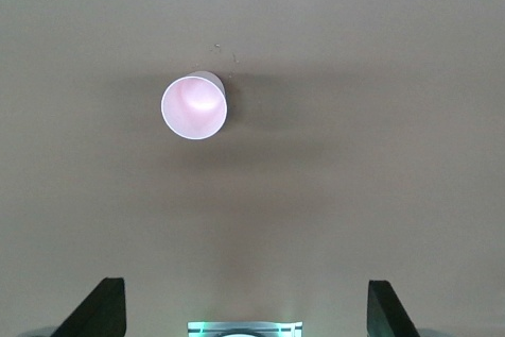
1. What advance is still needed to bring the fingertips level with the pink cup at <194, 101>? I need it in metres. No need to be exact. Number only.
0.39
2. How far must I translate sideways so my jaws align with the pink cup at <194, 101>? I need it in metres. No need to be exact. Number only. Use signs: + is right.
-0.10
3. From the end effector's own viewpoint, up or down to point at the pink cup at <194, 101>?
up
